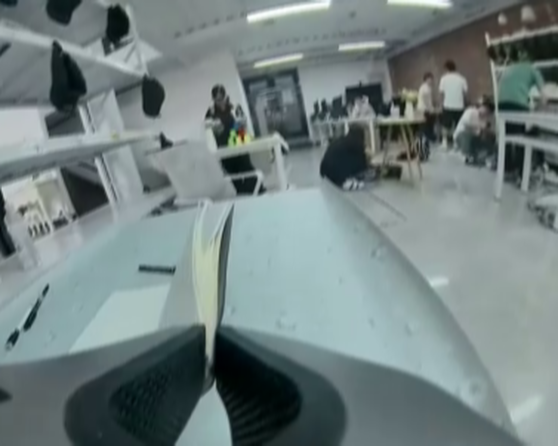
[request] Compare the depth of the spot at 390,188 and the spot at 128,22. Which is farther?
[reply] The spot at 390,188 lies farther out.
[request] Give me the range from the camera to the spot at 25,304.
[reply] Depth: 0.253m.
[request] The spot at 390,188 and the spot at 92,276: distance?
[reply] Roughly 2.739m.
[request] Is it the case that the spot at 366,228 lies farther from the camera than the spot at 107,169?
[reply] No.
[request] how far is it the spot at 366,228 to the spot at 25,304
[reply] Around 0.668m, point to point.
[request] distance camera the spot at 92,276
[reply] 0.363m from the camera.
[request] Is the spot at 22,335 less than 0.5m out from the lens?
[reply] Yes.
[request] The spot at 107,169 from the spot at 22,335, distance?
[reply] 1.649m or so.
